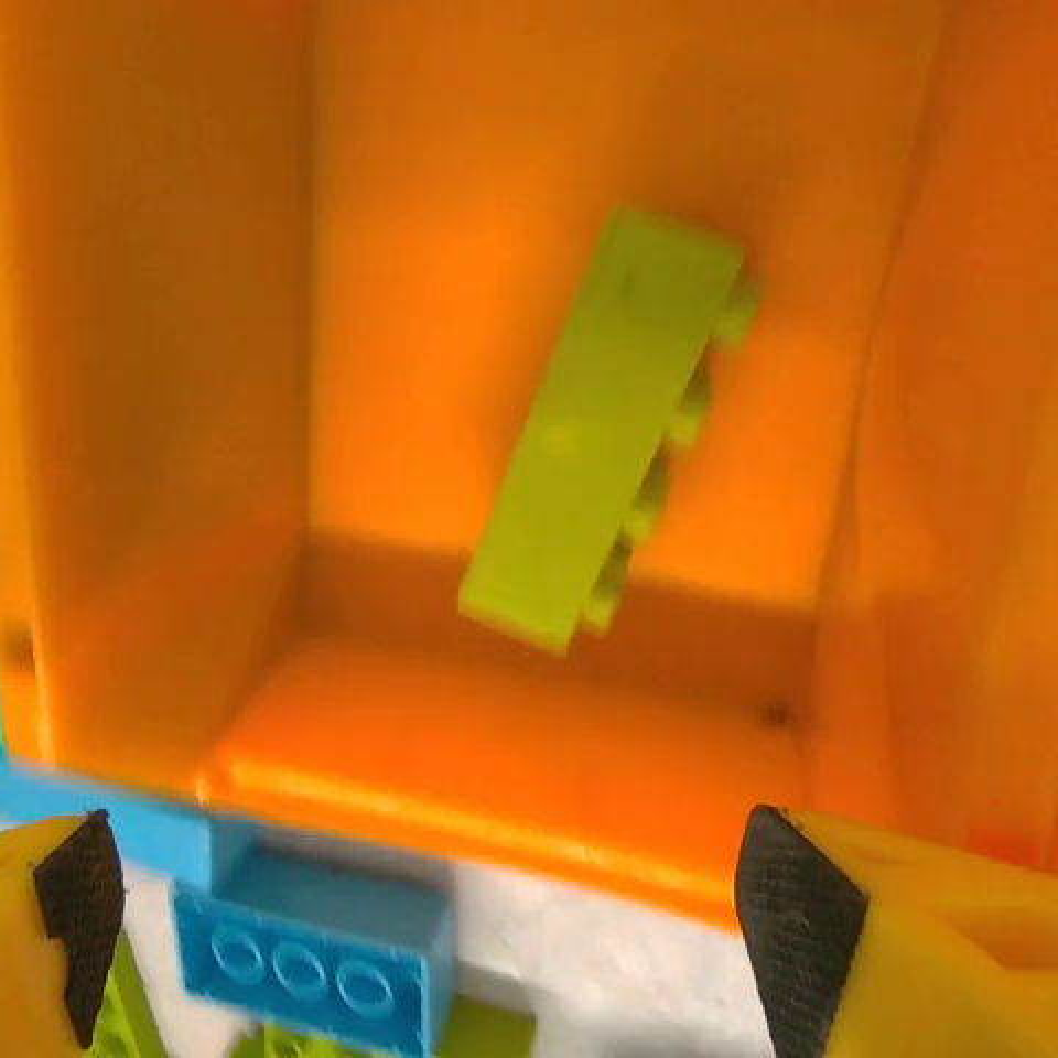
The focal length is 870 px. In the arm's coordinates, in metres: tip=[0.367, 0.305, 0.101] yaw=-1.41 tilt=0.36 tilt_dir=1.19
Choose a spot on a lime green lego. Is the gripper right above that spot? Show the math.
Lime green lego: pixel (613, 430)
Spot straight below the gripper: (554, 601)
Gap right in the image ≈ 0.012 m
Gap up in the image ≈ 0.039 m
Image right, in the arm's axes = (cos(yaw), sin(yaw)) = (cos(-1.41), sin(-1.41)) = (0.160, -0.987)
Image up, in the arm's axes = (-sin(yaw), cos(yaw)) = (0.987, 0.160)
Move = gap right · image right + gap up · image up = 0.012 · (0.160, -0.987) + 0.039 · (0.987, 0.160) = (0.040, -0.006) m
Target = tip + move = (0.367, 0.305) + (0.040, -0.006) = (0.407, 0.299) m
Length of the move = √(0.040² + (-0.006)²) = 0.040 m
Lined up (within 0.02 m)? 0.040 ≥ 0.02, so no
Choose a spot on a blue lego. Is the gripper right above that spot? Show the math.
Blue lego: pixel (309, 948)
Spot straight below the gripper: (554, 601)
Gap right in the image ≈ -0.050 m
Gap up in the image ≈ -0.084 m
Image right, in the arm's axes = (cos(yaw), sin(yaw)) = (cos(-1.41), sin(-1.41)) = (0.160, -0.987)
Image up, in the arm's axes = (-sin(yaw), cos(yaw)) = (0.987, 0.160)
Move = gap right · image right + gap up · image up = -0.050 · (0.160, -0.987) + (-0.084) · (0.987, 0.160) = (-0.091, 0.036) m
Target = tip + move = (0.367, 0.305) + (-0.091, 0.036) = (0.276, 0.341) m
Length of the move = √((-0.091)² + 0.036²) = 0.098 m
Lined up (within 0.02 m)? 0.098 ≥ 0.02, so no
